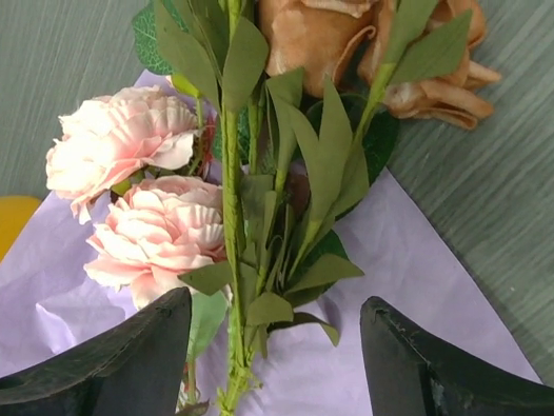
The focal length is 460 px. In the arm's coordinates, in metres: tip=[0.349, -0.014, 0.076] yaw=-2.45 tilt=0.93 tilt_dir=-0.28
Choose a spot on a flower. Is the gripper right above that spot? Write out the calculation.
Flower: pixel (130, 131)
Where the gripper would land: (317, 290)
Gap right in the image ≈ -0.085 m
Gap up in the image ≈ 0.062 m
Image right, in the arm's axes = (cos(yaw), sin(yaw)) = (cos(-2.45), sin(-2.45)) = (-0.770, -0.638)
Image up, in the arm's axes = (-sin(yaw), cos(yaw)) = (0.638, -0.770)
Move = gap right × image right + gap up × image up = -0.085 × (-0.770, -0.638) + 0.062 × (0.638, -0.770) = (0.105, 0.006) m
Target = tip + move = (0.349, -0.014) + (0.105, 0.006) = (0.454, -0.008) m
Length of the move = √(0.105² + 0.006²) = 0.105 m
Lined up (within 0.02 m)? 0.105 ≥ 0.02, so no
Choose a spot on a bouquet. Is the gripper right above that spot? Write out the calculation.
Bouquet: pixel (235, 157)
Where the gripper would land: (317, 290)
Gap right in the image ≈ -0.024 m
Gap up in the image ≈ 0.049 m
Image right, in the arm's axes = (cos(yaw), sin(yaw)) = (cos(-2.45), sin(-2.45)) = (-0.770, -0.638)
Image up, in the arm's axes = (-sin(yaw), cos(yaw)) = (0.638, -0.770)
Move = gap right × image right + gap up × image up = -0.024 × (-0.770, -0.638) + 0.049 × (0.638, -0.770) = (0.050, -0.022) m
Target = tip + move = (0.349, -0.014) + (0.050, -0.022) = (0.399, -0.036) m
Length of the move = √(0.050² + (-0.022)²) = 0.055 m
Lined up (within 0.02 m)? 0.055 ≥ 0.02, so no
